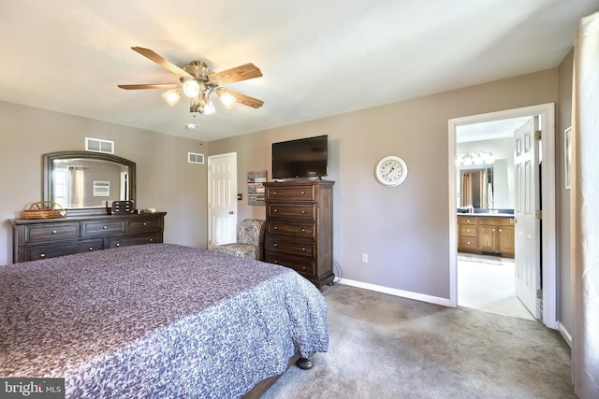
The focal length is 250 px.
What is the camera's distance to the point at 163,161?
14.7 feet

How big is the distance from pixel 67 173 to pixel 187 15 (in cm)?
323

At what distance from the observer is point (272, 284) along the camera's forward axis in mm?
1512

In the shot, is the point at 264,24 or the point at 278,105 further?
the point at 278,105

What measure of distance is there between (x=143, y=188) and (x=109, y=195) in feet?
1.61

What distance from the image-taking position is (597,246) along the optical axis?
1.40 m

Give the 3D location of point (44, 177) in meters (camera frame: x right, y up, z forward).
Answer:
(-3.37, 0.30, 3.28)

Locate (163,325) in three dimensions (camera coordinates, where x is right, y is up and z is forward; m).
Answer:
(-0.53, -0.49, 0.96)

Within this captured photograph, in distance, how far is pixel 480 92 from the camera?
2.67 m

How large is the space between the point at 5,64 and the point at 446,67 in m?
3.99

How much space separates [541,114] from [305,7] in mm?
2462

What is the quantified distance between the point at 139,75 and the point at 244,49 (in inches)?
45.3

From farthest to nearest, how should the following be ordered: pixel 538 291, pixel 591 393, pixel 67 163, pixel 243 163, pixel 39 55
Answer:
pixel 243 163
pixel 67 163
pixel 538 291
pixel 39 55
pixel 591 393

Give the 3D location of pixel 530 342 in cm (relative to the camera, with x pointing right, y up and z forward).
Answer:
(197, -122, 211)

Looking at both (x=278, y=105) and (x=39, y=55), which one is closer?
(x=39, y=55)

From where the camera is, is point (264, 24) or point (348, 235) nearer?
point (264, 24)

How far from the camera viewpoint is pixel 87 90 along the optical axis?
8.93 feet

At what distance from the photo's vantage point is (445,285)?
286 cm

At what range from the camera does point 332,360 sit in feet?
6.22

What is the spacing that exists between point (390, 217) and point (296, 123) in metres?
2.06

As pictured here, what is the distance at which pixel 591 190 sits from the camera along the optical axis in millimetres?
1423

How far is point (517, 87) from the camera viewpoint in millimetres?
2494

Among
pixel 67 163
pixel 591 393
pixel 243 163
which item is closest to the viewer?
pixel 591 393
